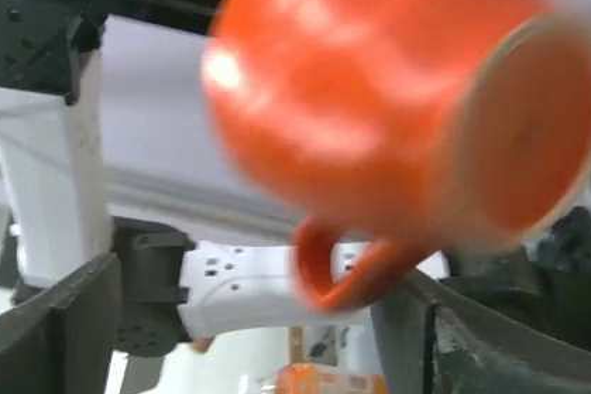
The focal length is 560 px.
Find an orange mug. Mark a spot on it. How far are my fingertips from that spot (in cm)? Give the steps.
Where the fingertips would meet: pixel (243, 260), depth ~ 15.0 cm
Orange mug: pixel (397, 84), depth ~ 8.2 cm
Forward = object depth - fingertip depth = 8.2 - 15.0 = -6.8 cm
Right of the fingertips ~ 2.3 cm
Down from the fingertips ~ -3.3 cm
Straight-line distance = sqrt(forward**2 + right**2 + down**2) = sqrt((-6.8)**2 + 2.3**2 + (-3.3)**2) = 7.9 cm
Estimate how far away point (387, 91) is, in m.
0.08
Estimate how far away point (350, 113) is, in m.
0.09
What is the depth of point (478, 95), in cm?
7.7
